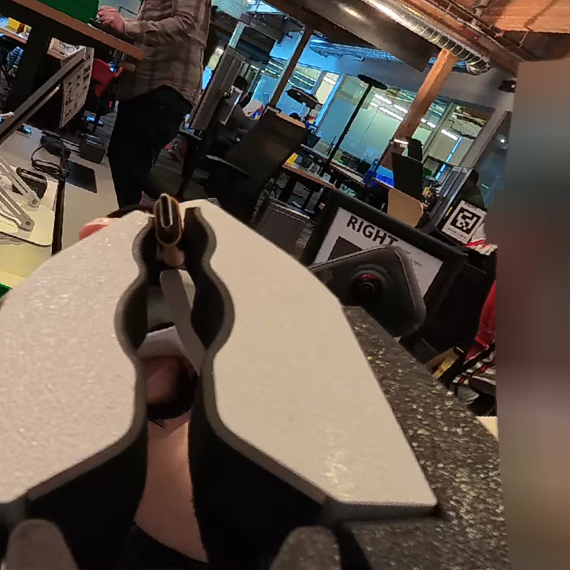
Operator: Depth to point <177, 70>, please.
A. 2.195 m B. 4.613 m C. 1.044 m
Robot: A. 2.195 m
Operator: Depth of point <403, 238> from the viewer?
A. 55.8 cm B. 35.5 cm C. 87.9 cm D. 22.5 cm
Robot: C. 87.9 cm
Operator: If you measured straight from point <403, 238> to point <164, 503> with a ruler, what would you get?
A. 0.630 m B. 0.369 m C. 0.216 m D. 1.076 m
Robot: A. 0.630 m
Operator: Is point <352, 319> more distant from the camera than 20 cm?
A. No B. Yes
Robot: A. No
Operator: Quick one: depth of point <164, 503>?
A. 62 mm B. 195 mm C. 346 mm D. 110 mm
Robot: C. 346 mm
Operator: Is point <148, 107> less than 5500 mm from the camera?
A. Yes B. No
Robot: A. Yes
